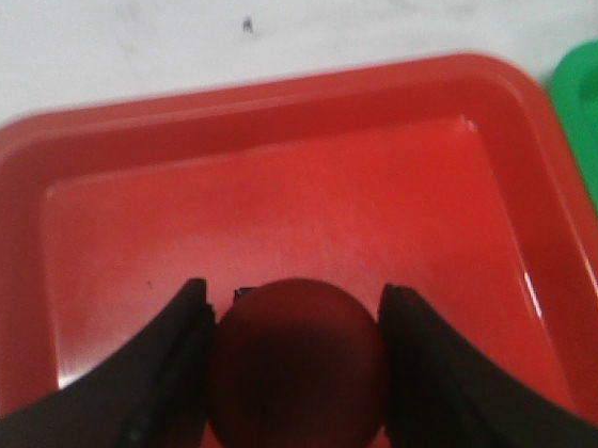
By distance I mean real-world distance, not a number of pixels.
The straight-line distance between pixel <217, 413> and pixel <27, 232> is 16.6 cm.
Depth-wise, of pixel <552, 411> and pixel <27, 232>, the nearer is pixel <552, 411>.
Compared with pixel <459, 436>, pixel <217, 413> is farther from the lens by 2.7 cm.
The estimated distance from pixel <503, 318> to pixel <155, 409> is 21.6 cm.
